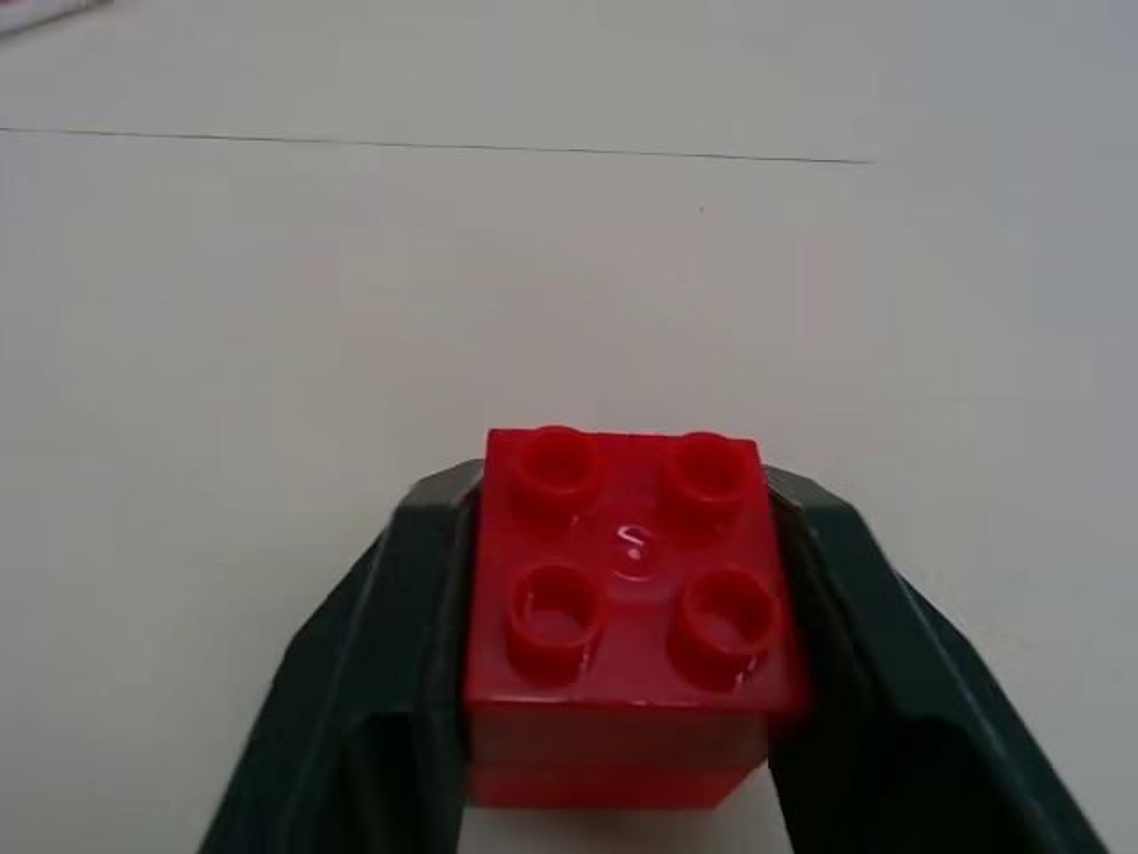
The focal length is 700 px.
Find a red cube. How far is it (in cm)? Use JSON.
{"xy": [626, 612], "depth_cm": 6.7}
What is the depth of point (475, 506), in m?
0.077
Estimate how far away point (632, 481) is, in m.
0.076
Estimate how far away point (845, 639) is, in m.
0.060
